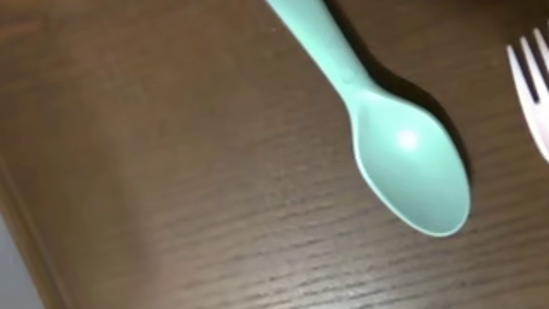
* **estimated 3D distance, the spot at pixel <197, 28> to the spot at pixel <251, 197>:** 0.064 m.
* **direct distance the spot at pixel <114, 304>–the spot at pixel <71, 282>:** 0.020 m.
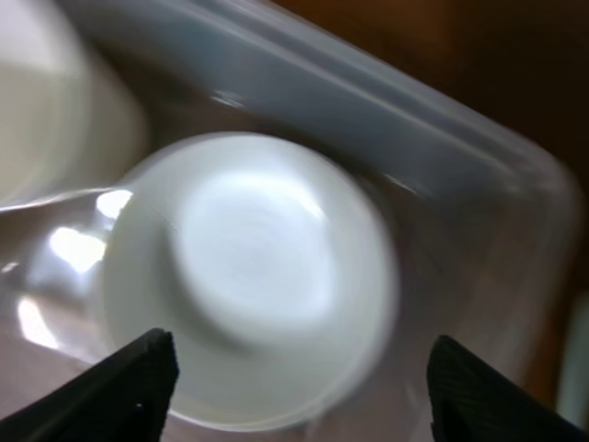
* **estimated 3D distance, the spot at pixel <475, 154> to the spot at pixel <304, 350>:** 0.144 m.
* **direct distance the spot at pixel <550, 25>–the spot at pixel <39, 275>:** 0.311 m.
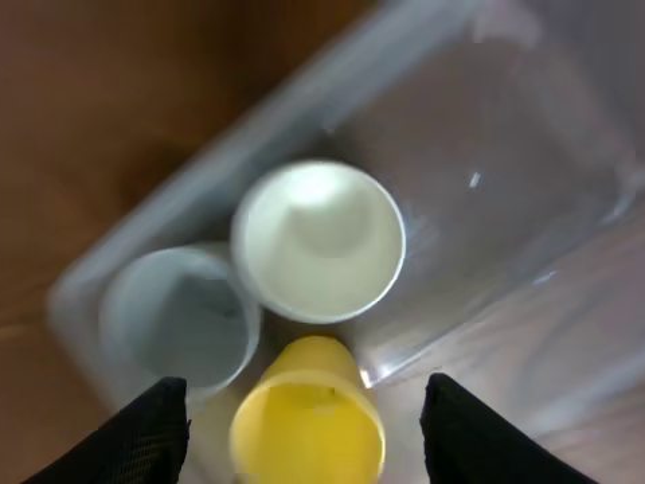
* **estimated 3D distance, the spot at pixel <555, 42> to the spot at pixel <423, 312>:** 0.183 m.
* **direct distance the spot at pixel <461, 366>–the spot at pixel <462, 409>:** 0.242 m.
